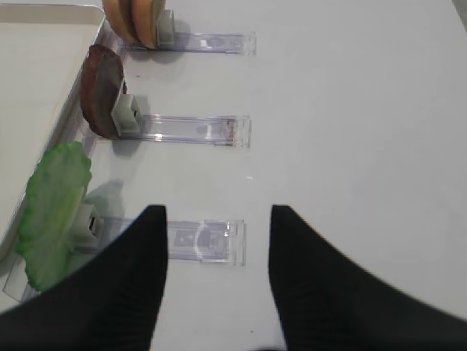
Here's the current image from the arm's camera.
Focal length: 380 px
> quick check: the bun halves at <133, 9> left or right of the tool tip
Left
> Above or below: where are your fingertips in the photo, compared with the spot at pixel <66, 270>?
Above
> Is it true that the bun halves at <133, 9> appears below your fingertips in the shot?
No
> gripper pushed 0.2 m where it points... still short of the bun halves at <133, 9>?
Yes
